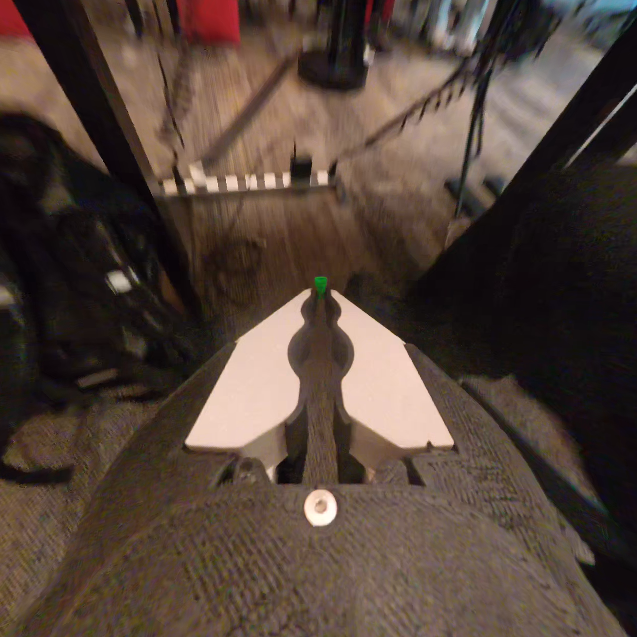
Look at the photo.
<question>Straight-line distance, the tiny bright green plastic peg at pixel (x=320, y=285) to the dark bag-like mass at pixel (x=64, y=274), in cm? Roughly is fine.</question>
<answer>55</answer>
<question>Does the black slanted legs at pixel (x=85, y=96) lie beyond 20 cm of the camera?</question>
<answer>yep</answer>
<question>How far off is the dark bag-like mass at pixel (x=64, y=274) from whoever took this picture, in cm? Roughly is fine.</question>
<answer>47</answer>
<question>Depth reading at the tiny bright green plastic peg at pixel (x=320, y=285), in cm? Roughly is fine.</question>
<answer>14</answer>
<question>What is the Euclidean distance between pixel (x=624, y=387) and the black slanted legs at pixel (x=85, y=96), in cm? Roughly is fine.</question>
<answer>70</answer>
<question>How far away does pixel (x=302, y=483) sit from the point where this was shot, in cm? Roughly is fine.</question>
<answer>55</answer>
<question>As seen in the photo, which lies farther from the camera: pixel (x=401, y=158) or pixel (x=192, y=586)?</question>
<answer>pixel (x=401, y=158)</answer>
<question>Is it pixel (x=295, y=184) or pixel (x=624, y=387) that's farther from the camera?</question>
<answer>pixel (x=295, y=184)</answer>
